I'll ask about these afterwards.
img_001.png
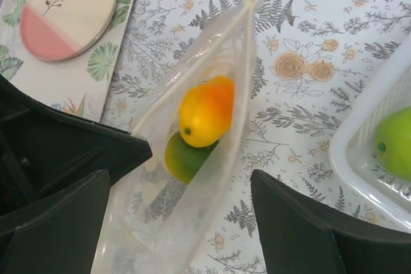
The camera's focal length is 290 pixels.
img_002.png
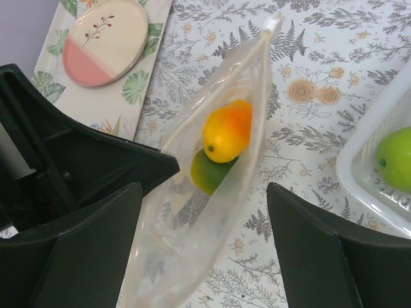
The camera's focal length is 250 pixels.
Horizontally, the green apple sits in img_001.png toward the right.
